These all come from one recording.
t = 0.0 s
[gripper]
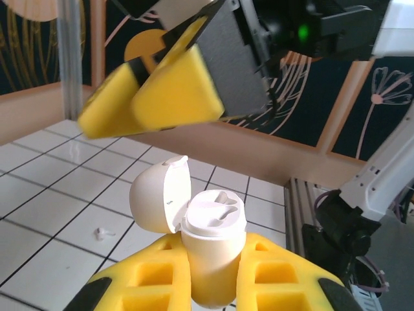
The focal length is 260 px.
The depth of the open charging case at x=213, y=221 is 80 mm.
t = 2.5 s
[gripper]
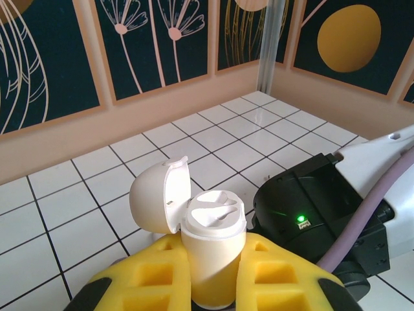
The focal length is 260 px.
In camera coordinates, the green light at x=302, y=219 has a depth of 159 mm.
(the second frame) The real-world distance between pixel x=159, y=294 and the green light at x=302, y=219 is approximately 122 mm.
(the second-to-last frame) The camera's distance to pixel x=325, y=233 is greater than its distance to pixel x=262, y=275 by 391 mm.
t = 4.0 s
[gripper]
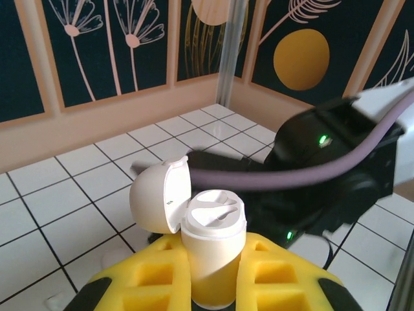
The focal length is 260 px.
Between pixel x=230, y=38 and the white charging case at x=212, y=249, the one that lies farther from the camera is pixel x=230, y=38.
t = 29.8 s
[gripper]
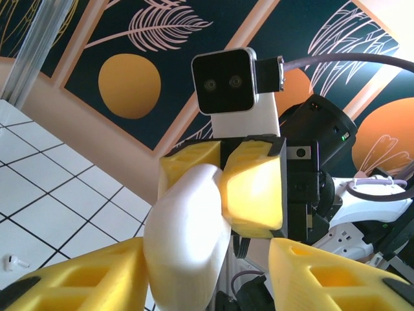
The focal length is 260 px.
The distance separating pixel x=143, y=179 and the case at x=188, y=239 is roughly 726 mm.
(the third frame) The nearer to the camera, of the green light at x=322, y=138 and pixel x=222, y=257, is pixel x=222, y=257.
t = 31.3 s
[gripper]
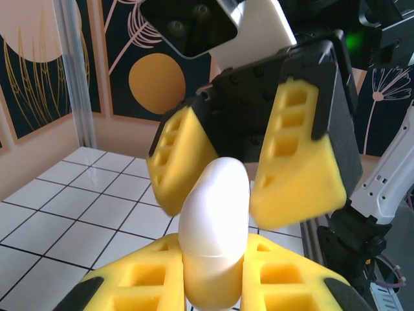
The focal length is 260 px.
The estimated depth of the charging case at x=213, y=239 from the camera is 71 mm.
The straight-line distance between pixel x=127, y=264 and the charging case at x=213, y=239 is 24 mm.
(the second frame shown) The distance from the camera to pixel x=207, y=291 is 80 mm.
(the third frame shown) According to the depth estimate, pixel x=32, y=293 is 367 mm from the camera.
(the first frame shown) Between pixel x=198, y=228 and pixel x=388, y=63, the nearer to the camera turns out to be pixel x=198, y=228.
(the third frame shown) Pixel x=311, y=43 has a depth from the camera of 737 mm.
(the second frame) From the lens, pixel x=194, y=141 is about 715 mm away.
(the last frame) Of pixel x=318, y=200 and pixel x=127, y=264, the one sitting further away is pixel x=318, y=200.
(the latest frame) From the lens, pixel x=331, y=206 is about 102 mm away.
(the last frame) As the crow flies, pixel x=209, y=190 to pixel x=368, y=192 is 444 mm.
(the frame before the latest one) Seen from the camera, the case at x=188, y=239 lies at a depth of 78 mm.
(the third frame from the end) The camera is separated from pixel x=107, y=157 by 644 mm.
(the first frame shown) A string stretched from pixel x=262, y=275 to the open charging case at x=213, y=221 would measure 21 mm.
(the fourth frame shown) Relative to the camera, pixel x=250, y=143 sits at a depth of 155 mm.
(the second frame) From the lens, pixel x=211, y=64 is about 809 mm away.
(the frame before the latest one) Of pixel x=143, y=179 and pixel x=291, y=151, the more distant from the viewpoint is pixel x=143, y=179.
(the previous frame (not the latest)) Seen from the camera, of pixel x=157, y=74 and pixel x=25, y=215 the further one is pixel x=157, y=74.
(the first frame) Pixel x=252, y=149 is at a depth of 764 mm.
